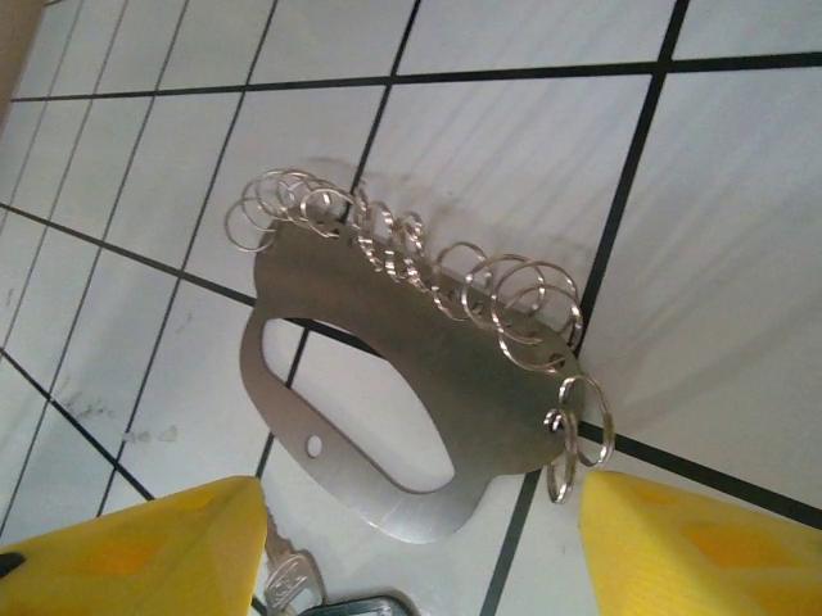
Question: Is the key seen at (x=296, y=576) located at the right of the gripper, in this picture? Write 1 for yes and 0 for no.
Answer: 0

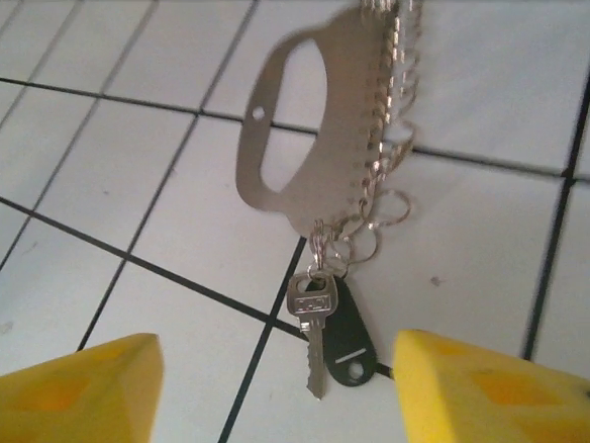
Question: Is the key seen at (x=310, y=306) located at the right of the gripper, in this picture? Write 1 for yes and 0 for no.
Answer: 1

